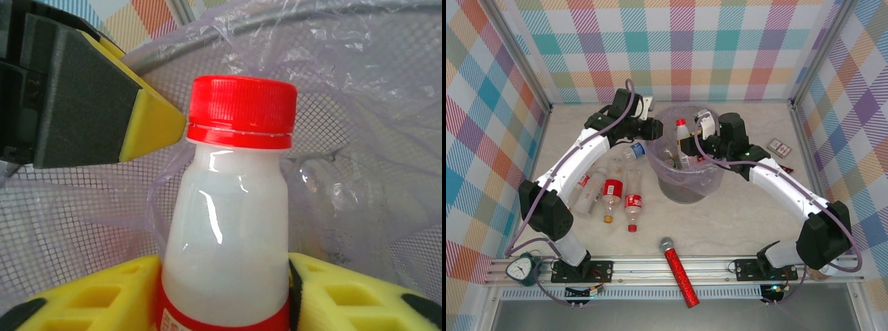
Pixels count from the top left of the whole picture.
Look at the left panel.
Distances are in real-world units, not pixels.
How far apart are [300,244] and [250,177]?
0.365ft

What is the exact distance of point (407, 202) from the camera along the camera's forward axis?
0.447ft

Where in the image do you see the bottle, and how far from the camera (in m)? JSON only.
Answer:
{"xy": [228, 206], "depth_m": 0.069}

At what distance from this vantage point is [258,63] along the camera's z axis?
128 millimetres

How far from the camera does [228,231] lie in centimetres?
6.8

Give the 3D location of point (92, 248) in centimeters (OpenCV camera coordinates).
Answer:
(-7.1, 4.7, 15.3)

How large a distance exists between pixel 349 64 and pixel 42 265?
172mm

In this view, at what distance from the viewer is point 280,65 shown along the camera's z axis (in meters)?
0.127

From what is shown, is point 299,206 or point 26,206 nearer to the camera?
point 26,206

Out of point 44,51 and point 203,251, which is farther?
point 44,51

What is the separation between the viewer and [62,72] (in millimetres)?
103

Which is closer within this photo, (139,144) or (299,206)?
(139,144)

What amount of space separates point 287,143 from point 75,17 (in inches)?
5.23

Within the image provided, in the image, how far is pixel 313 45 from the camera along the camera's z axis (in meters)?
0.116

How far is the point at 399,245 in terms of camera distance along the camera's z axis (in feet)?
0.485

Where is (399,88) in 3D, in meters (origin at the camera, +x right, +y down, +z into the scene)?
(0.072, -0.031, 0.107)

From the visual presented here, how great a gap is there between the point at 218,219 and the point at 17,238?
0.374 ft

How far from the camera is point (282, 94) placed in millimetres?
67
